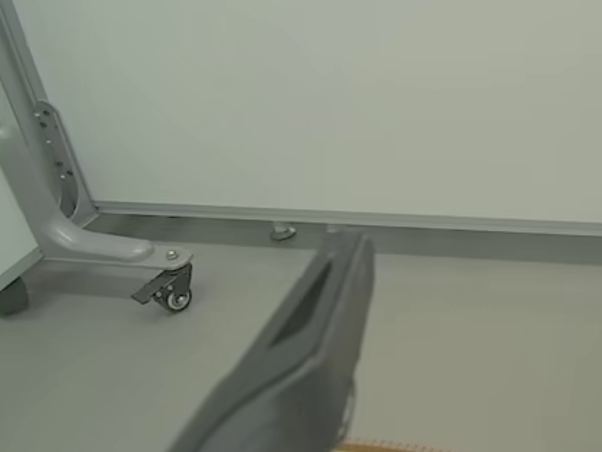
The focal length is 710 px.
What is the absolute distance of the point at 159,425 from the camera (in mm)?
835

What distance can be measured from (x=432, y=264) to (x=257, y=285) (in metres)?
0.240

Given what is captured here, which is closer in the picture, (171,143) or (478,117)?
(478,117)

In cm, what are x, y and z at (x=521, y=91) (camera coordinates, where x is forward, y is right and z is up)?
(79.6, 25.5, 15.7)

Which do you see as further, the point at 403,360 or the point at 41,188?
the point at 41,188

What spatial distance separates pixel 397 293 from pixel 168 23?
44.7 centimetres

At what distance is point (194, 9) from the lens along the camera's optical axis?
0.916 meters

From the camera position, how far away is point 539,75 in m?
0.778

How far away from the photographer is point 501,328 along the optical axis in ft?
2.723

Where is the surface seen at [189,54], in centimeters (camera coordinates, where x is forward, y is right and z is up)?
(95.4, -13.6, 21.9)

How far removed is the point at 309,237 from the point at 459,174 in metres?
0.286

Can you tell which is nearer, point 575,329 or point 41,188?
point 575,329

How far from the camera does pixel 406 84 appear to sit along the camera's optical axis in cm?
85.3

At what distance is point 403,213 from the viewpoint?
0.954 m

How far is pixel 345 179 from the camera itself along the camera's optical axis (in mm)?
963

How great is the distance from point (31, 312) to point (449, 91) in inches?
25.56

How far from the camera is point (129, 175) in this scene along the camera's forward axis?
1103mm

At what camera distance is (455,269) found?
3.132 feet

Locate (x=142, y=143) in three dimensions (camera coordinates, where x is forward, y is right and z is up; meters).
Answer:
(1.064, -0.212, 0.115)

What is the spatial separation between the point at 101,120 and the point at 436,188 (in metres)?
0.476

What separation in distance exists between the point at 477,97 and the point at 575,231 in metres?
0.219
